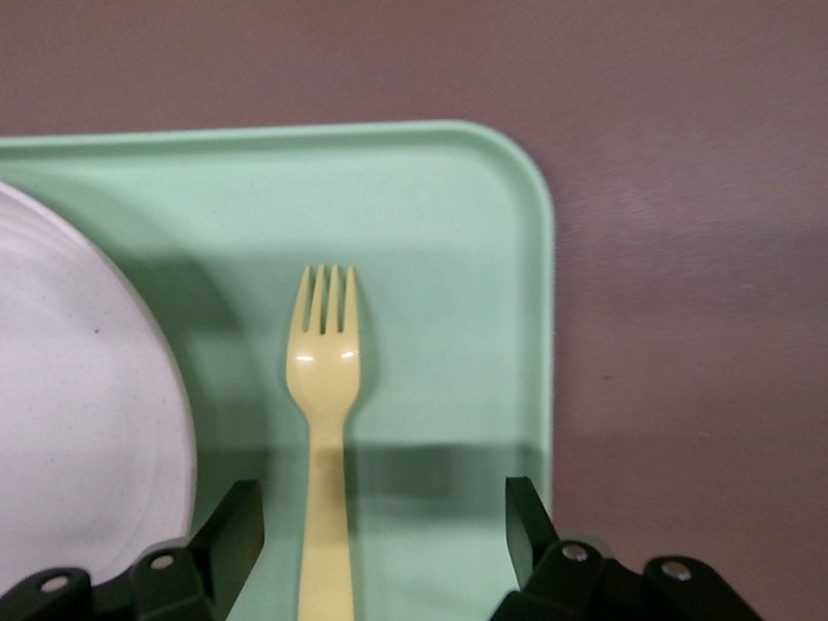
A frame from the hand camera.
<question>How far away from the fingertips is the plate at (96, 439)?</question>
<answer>About 11.2 cm from the plate at (96, 439).</answer>
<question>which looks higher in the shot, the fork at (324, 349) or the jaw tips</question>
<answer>The fork at (324, 349) is higher in the shot.</answer>
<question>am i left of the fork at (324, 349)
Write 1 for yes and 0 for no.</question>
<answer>0</answer>
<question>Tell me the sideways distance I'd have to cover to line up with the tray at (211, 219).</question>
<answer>6.2 cm left, more or less.</answer>
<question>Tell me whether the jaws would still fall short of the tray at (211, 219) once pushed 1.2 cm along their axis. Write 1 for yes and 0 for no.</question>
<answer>1</answer>
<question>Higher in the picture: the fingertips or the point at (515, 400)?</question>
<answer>The point at (515, 400) is higher in the picture.</answer>
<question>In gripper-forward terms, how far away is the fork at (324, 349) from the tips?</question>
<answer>Still 1.2 cm.</answer>
